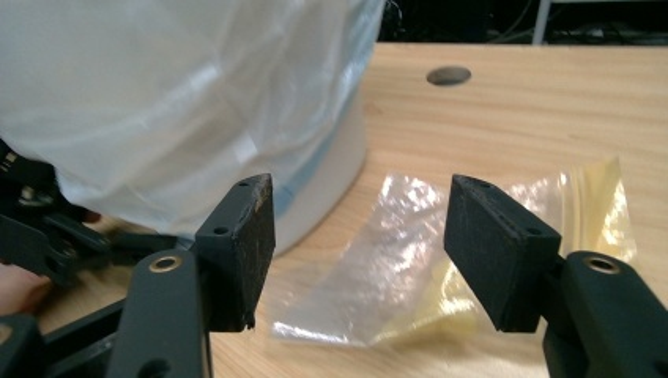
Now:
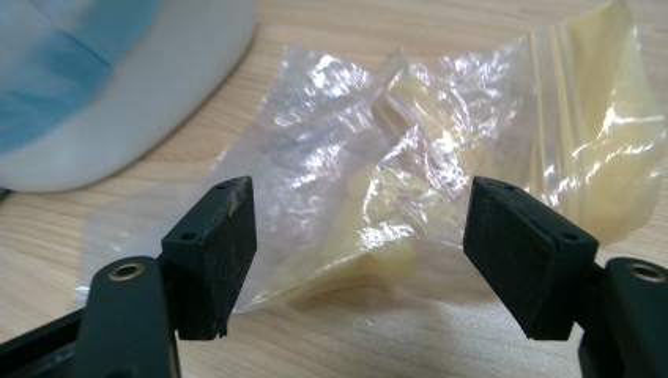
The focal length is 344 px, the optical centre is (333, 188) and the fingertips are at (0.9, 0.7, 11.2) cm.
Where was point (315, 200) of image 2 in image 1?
[410, 281]
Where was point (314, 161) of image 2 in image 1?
[408, 253]
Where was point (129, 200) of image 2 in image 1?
[290, 273]
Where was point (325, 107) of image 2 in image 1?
[415, 215]
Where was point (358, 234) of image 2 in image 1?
[438, 305]
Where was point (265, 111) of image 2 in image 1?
[374, 216]
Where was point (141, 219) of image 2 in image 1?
[298, 286]
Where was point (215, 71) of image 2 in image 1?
[342, 189]
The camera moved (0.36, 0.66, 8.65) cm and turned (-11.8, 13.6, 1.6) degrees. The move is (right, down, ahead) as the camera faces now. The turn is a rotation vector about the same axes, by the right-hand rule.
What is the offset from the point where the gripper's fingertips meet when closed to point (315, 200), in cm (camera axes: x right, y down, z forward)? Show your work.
Match in image 1: (410, 281)
Lens distortion: small
Without the rotation = (410, 281) rotated by (11.8, -13.6, -1.6) degrees = (327, 205)
Shift in x = 327 - 315 = 12 px
Pixels from centre = 327 - 333 = -6 px
Depth = (focal length · move right - pixels from centre · move ahead) / shift = (344 · 0.36 - (-6) · 8.65) / 12 = (123.84 - (-51.9)) / 12 = 175.74 / 12 = 14.6 cm
Right of the camera = (x - centre x) · depth / focal length = (315 - 333) · 14.6 / 344 = -0.8 cm
Down from the camera = (y - centre y) · depth / focal length = (200 - 188) · 14.6 / 344 = 0.5 cm
Offset = (right, down, depth) - fingertips = (-0.8, 0.5, 14.6) - (0.9, 0.7, 11.2) = (-1.7, -0.2, 3.4) cm
If I closed now, would that point be between the fingertips? no
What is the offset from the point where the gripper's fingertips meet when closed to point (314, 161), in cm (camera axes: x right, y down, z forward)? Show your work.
Match in image 1: (408, 253)
Lens distortion: small
Without the rotation = (408, 253) rotated by (11.8, -13.6, -1.6) degrees = (325, 180)
Shift in y = 180 - 161 = 19 px
Pixels from centre = 180 - 188 = -8 px
Depth = (focal length · move down - pixels from centre · move ahead) / shift = (344 · 0.66 - (-8) · 8.65) / 19 = (227.04 - (-69.2)) / 19 = 296.24 / 19 = 15.6 cm
Right of the camera = (x - centre x) · depth / focal length = (314 - 333) · 15.6 / 344 = -0.9 cm
Down from the camera = (y - centre y) · depth / focal length = (161 - 188) · 15.6 / 344 = -1.2 cm
Offset = (right, down, depth) - fingertips = (-0.9, -1.2, 15.6) - (0.9, 0.7, 11.2) = (-1.8, -1.9, 4.4) cm
If I closed now, would that point be between the fingertips? no
